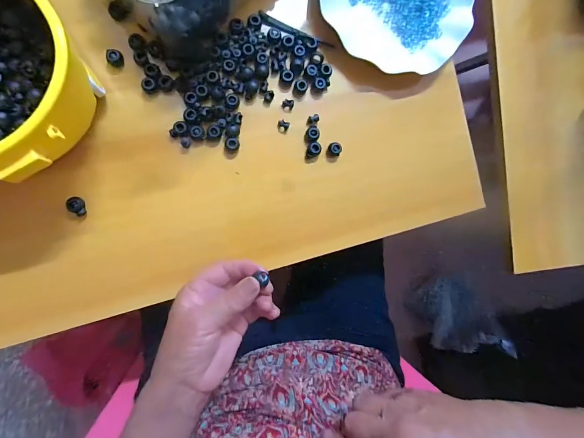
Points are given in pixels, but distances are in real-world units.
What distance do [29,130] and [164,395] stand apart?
0.227 m

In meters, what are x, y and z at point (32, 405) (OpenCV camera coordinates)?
(-0.606, 0.433, 0.773)

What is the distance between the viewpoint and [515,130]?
0.418m

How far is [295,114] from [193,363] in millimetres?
271

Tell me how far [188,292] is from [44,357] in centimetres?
48.5

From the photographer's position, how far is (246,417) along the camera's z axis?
34.8 centimetres

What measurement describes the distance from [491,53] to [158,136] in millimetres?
424

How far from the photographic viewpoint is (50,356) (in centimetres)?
59.4

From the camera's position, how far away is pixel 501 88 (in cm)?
42.2

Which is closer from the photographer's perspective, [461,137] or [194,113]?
[194,113]

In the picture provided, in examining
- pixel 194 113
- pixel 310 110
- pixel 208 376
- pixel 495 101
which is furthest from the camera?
pixel 495 101

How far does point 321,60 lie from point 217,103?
0.125 m

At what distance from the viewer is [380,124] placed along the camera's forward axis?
39.5 cm

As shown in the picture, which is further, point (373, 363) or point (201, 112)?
point (373, 363)

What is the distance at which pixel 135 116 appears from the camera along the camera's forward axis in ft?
1.110

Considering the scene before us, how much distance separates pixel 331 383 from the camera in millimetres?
384

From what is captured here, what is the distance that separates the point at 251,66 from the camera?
35.6cm

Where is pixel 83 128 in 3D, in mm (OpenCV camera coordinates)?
(-192, -84, 305)

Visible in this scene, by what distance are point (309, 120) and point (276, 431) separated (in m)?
0.321

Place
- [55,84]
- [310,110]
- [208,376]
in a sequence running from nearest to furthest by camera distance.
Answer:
[55,84], [208,376], [310,110]

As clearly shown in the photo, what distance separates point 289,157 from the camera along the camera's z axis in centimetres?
37.2

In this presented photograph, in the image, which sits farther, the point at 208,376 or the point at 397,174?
the point at 397,174

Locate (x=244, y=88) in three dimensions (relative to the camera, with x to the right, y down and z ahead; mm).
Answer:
(-51, -140, 357)
